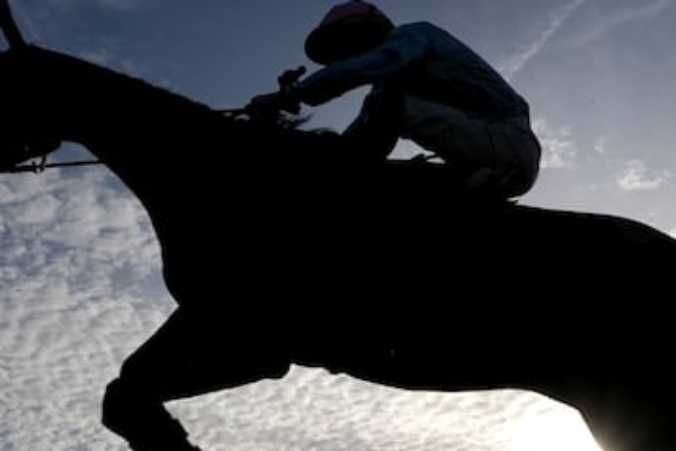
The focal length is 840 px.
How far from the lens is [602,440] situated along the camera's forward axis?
9.94ft

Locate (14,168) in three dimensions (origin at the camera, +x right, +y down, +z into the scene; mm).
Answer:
(-1526, -272, 3915)

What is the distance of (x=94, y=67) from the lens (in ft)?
12.0

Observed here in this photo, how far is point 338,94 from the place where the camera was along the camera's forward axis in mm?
3253

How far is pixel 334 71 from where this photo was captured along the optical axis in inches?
126

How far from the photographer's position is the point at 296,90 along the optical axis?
3.32 metres

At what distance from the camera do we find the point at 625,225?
3.13m

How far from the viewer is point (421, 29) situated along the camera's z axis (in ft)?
11.3

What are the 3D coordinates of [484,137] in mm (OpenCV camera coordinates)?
(543, -321, 3251)

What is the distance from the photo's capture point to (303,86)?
3295 millimetres

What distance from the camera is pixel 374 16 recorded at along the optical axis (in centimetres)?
375
